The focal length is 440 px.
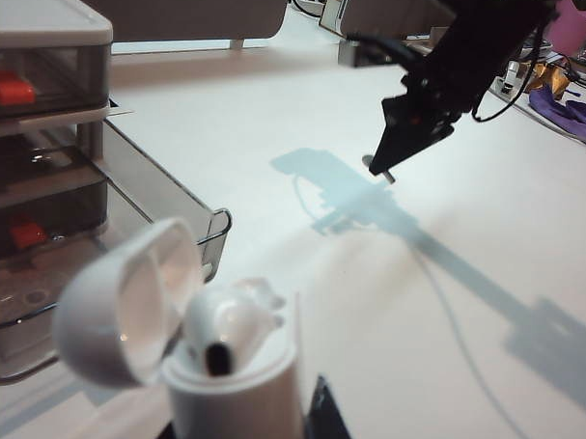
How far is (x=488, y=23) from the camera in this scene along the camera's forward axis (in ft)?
1.109

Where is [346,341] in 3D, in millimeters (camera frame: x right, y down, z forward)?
(39, 90, 323)

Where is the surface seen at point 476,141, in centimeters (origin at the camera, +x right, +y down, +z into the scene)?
(31.3, -13.3, 74.0)

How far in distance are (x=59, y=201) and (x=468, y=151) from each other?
0.590 metres

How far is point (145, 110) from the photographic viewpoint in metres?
0.526

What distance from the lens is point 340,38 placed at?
1055mm

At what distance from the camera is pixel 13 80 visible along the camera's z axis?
0.772 feet

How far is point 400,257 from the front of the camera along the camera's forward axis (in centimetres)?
42.2

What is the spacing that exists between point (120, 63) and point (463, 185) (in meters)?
0.498

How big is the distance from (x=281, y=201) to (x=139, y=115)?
0.205 m

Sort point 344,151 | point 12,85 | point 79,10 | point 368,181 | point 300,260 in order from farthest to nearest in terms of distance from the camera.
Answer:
point 344,151 > point 368,181 > point 300,260 > point 79,10 > point 12,85

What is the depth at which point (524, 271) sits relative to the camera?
45.7 centimetres

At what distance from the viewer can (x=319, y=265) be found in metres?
0.382

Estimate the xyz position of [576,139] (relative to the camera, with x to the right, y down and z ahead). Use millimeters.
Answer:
(600, -169, 911)

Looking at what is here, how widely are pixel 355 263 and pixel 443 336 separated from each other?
0.095 meters

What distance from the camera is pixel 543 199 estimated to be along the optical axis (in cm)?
61.7

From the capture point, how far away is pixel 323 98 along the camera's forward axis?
71.1 cm

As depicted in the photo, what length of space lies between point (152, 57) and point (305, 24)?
53.7 centimetres

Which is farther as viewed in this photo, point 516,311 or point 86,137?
point 516,311

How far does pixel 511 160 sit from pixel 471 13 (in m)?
0.426

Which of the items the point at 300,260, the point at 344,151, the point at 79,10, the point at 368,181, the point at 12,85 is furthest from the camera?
the point at 344,151

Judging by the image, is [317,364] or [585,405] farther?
[585,405]

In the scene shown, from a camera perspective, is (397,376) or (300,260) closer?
(397,376)
